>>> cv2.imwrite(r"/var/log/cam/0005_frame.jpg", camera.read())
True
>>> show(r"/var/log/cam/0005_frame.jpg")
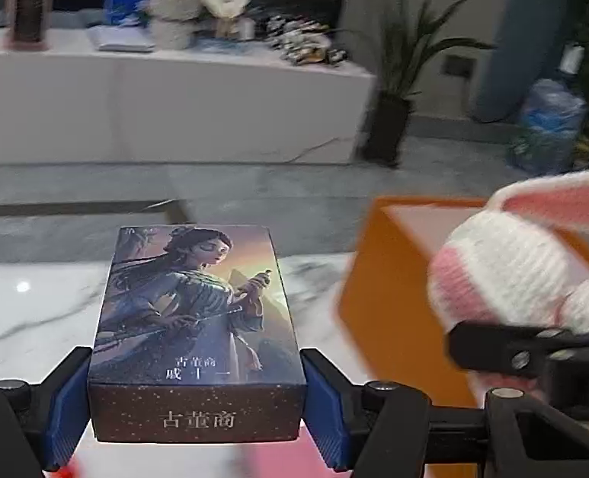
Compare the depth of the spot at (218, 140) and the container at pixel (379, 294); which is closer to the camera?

The container at pixel (379, 294).

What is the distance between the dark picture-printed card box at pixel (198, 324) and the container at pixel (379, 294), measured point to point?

308 millimetres.

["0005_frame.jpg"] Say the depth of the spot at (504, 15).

2122 millimetres.

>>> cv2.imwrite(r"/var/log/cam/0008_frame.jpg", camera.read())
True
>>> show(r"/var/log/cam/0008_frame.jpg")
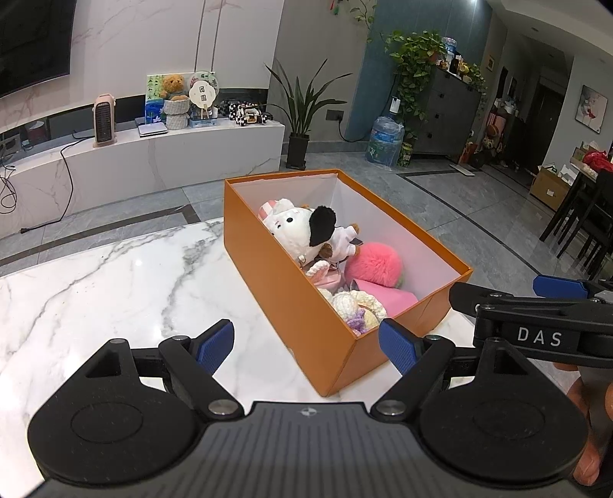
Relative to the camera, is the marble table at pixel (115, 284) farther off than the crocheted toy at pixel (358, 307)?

Yes.

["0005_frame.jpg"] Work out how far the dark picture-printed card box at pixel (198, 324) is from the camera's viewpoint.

143 millimetres.

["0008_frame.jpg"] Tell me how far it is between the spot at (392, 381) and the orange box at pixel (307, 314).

149 millimetres.

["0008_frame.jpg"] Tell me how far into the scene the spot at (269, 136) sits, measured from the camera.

1546 millimetres.

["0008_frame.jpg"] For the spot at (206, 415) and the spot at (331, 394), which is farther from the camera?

The spot at (331, 394).

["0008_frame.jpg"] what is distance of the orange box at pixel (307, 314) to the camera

273 millimetres.

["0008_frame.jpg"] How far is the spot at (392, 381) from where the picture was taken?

316 millimetres.

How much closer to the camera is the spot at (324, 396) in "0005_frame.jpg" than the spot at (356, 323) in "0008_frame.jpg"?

146 millimetres.

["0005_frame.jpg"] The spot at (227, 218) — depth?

1386 millimetres.

